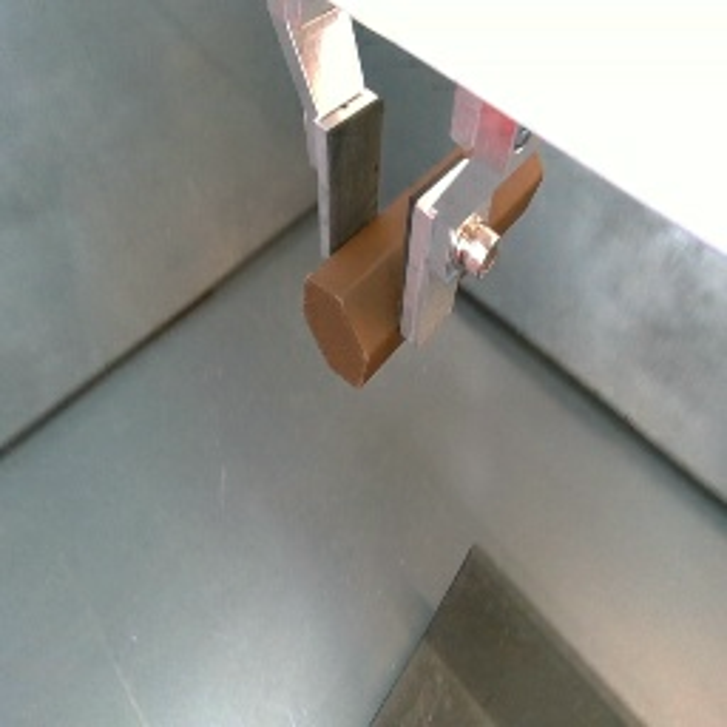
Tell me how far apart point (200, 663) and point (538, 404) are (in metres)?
0.209

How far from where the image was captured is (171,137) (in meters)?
0.276

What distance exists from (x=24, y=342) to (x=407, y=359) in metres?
0.216

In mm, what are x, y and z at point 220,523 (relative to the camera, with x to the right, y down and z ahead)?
(-69, 60, 226)

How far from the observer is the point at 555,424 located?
0.854 feet

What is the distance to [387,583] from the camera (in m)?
0.215

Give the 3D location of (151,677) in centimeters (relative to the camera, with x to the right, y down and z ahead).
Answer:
(-8.9, 10.2, 19.3)

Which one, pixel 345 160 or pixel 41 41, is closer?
pixel 345 160

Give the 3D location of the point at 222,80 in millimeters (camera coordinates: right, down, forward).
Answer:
(-87, -142, 292)

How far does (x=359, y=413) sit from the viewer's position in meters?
0.260

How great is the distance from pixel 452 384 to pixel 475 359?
0.023 meters

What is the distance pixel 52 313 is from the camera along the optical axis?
9.65 inches

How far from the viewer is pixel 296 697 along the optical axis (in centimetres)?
19.1

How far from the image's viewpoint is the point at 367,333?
0.457ft

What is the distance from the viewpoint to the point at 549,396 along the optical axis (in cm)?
27.0

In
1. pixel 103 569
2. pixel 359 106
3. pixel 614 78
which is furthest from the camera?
pixel 103 569

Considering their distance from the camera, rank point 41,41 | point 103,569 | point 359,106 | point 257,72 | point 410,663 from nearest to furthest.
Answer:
point 359,106
point 410,663
point 103,569
point 41,41
point 257,72

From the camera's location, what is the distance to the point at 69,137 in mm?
247

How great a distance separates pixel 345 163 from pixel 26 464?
221mm

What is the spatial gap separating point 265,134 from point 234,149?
2.5cm

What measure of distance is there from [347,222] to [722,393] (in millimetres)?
218

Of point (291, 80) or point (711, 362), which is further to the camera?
point (291, 80)
